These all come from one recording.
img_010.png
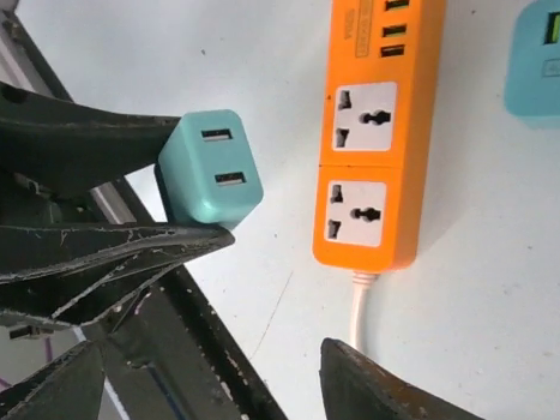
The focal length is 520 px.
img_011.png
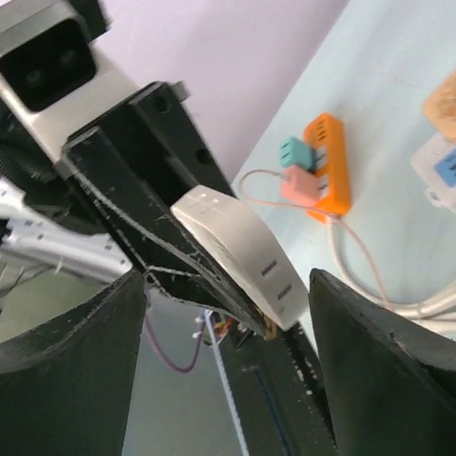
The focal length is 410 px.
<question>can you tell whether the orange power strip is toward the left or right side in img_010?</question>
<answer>Right.</answer>
